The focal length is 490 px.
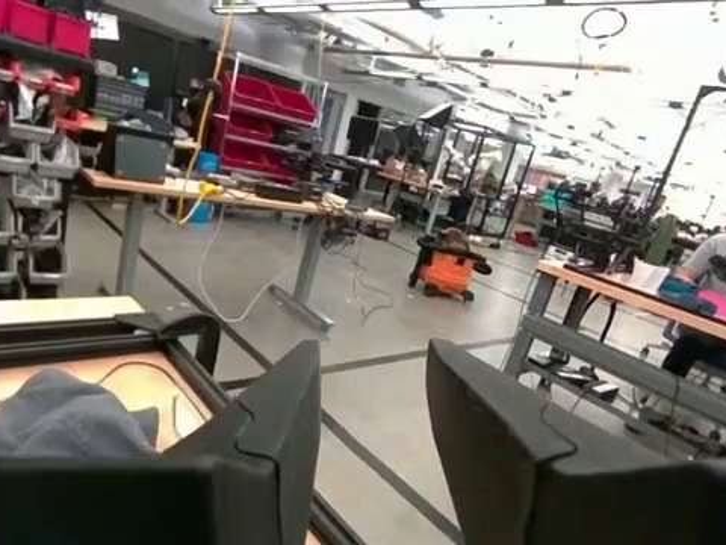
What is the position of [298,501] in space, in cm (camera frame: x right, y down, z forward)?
(-1.0, 3.5, 7.4)

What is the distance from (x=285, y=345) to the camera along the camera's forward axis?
2.71 m

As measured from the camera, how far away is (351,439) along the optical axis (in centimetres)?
204.9

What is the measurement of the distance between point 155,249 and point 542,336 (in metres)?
2.75

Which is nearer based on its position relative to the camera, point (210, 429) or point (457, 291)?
point (210, 429)

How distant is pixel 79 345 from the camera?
559 millimetres

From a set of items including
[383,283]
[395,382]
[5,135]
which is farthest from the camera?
[383,283]

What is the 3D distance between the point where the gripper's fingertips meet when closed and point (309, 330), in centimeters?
290.7

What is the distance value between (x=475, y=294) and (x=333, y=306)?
6.127ft

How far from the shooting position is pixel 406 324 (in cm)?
353.8

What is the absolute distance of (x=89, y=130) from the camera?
216.2 cm

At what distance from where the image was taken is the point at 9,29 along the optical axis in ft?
5.44

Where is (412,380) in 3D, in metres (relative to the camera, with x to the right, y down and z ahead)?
(0.268, 0.603, 2.742)

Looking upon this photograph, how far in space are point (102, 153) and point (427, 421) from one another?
192.9 centimetres

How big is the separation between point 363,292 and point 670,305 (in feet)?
7.23

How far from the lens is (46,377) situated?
0.33 meters

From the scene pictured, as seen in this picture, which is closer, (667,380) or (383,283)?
(667,380)

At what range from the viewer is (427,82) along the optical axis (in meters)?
5.67

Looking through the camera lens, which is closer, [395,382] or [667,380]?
[667,380]

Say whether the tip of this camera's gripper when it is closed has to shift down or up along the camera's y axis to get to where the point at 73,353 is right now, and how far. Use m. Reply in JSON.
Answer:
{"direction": "down", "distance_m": 0.078}

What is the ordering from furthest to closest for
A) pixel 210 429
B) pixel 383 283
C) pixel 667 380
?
pixel 383 283
pixel 667 380
pixel 210 429

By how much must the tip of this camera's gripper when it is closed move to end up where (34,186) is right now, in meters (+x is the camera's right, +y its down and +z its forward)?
(-1.291, -0.354, 1.689)

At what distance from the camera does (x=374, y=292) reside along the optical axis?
4.03m

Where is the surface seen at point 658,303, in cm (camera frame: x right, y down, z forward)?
(125.4, 13.3, 217.0)

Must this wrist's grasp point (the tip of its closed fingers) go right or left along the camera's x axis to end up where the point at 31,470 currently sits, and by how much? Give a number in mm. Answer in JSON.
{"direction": "left", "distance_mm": 25}

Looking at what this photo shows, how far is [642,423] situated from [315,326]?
1.80m

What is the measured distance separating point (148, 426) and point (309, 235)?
8.811 ft
